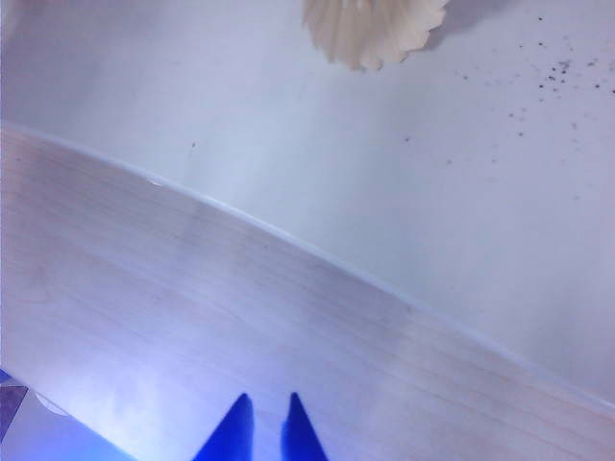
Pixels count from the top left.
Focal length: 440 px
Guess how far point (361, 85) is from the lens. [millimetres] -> 209 millimetres.
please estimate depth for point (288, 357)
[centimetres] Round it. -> 24 centimetres.
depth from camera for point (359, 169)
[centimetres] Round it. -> 20 centimetres.
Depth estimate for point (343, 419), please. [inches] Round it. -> 9 inches.
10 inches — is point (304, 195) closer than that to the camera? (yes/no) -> Yes.
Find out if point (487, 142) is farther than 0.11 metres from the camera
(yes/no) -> Yes.
